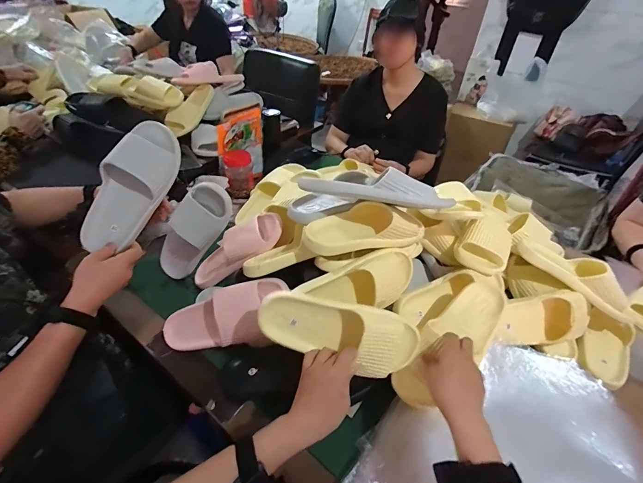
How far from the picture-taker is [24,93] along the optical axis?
118.3cm

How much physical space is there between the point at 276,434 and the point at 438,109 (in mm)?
1219

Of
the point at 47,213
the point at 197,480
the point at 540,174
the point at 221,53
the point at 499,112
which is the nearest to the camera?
the point at 197,480

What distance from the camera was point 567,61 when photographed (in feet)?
6.010

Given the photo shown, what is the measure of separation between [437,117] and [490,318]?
92.9cm

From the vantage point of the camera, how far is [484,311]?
1.816 ft

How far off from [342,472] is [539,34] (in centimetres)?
232.7

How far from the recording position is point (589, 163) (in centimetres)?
173.2

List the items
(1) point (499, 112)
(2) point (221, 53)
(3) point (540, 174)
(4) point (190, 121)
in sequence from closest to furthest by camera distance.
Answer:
(4) point (190, 121)
(3) point (540, 174)
(2) point (221, 53)
(1) point (499, 112)

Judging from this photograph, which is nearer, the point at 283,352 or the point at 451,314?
the point at 451,314

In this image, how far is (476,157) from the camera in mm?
2037

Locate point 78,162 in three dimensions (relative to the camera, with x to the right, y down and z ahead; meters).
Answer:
(-0.751, -0.244, 1.008)

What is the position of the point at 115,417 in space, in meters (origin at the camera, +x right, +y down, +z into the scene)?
(-0.385, 0.329, 0.611)

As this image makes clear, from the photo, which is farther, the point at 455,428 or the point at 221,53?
the point at 221,53

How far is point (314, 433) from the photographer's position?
39.7 cm

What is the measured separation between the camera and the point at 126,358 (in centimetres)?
76.0

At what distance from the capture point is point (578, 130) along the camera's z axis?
1747mm

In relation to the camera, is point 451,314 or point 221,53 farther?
point 221,53

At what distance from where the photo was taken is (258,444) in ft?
1.250

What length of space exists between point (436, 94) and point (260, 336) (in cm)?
108.8

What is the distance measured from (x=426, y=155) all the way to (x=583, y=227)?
22.96 inches

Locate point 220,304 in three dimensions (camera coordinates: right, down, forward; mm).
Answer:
(-182, 113, 588)

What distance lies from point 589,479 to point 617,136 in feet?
5.997
